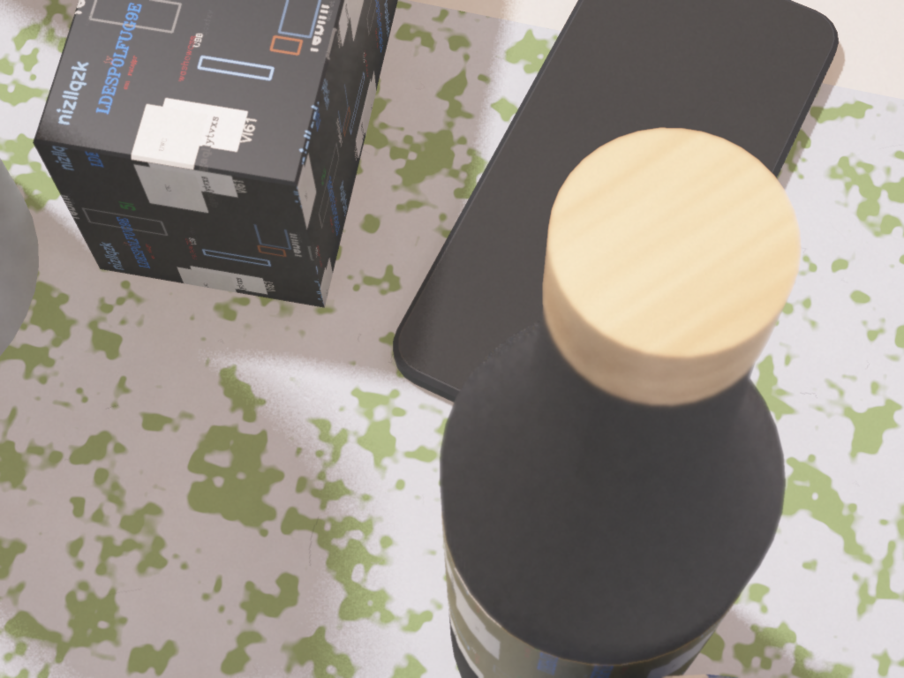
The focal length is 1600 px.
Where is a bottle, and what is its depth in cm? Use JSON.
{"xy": [624, 423], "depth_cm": 21.0}
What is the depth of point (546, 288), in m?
0.200
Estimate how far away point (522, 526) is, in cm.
25.2
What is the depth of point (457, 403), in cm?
27.9
